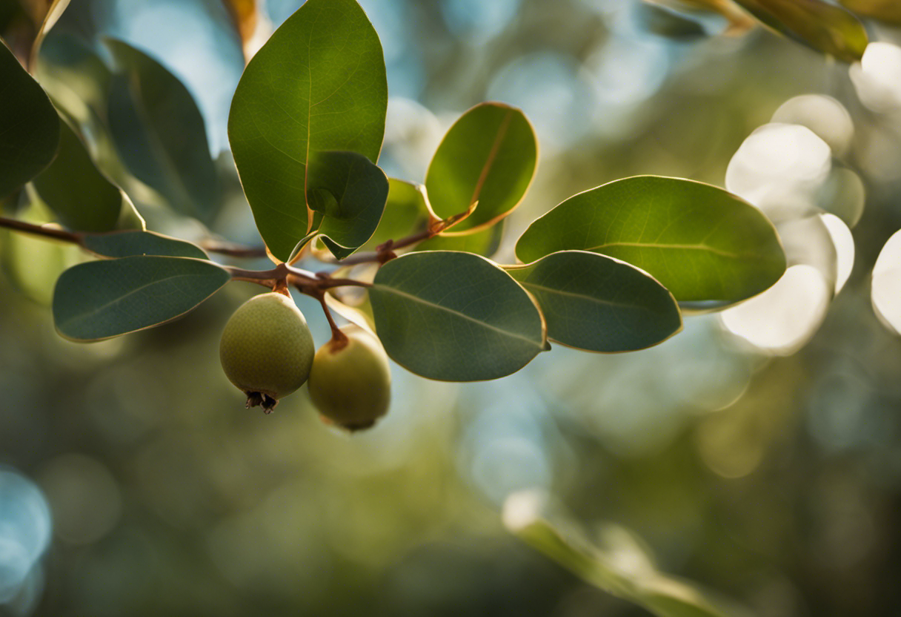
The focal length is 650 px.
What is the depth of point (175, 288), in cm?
13.0
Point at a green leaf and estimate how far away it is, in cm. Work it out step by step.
Location: (667, 236)
Edge pixels: (534, 221), (783, 255)
Size in the image = sqrt((783 - 534)^2 + (255 - 221)^2) = 251 px
Real size: about 5.6 cm
Depth = focal length * real size / size in the image = 650 * 5.6 / 251 = 14.5 cm
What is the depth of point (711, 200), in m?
0.14
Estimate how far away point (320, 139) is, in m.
0.14
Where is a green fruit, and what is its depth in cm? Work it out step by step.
Location: (267, 349)
Edge pixels: (263, 409), (270, 292)
Size in the image = sqrt((270 - 263)^2 + (409 - 292)^2) = 117 px
Real size: about 2.6 cm
Depth = focal length * real size / size in the image = 650 * 2.6 / 117 = 14.4 cm
